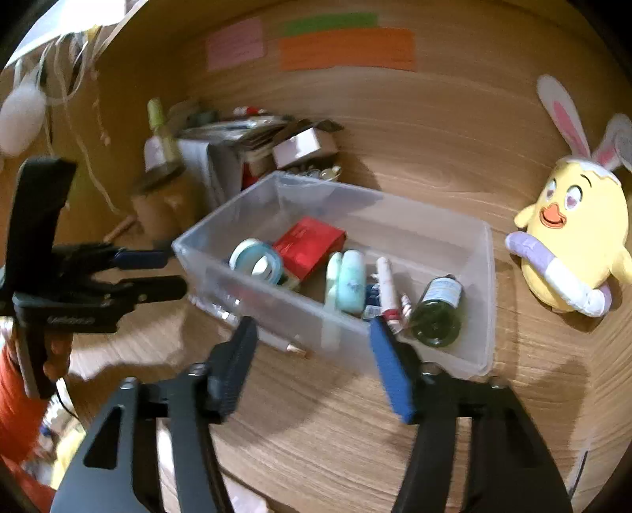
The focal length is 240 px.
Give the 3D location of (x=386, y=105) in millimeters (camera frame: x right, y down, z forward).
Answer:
(105, -218, 277)

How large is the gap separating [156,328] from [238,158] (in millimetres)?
254

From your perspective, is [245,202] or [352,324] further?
[245,202]

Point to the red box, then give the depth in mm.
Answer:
(308, 245), 258 mm

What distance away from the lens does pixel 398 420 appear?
0.145 m

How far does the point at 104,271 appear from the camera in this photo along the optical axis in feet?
0.997

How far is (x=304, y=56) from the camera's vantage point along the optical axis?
0.897 feet

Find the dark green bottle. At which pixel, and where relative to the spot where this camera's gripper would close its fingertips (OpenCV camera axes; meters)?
(439,311), offset (0.091, -0.001, 0.028)

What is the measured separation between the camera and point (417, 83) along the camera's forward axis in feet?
0.768

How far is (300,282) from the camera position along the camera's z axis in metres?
0.232

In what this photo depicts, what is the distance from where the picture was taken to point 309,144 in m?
0.302

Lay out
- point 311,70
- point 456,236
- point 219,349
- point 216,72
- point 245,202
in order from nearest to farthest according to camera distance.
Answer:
point 219,349 → point 456,236 → point 245,202 → point 311,70 → point 216,72

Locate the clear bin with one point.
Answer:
(454,236)

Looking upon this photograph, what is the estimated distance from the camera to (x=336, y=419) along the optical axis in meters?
0.153

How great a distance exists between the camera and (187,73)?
0.364m

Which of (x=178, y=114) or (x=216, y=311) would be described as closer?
(x=216, y=311)

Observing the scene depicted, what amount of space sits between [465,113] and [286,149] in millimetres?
255

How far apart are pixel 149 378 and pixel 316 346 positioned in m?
0.166

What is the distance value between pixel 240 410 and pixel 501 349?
9.42 inches

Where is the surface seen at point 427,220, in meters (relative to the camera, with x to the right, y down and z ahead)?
(0.119, -0.042, 0.227)
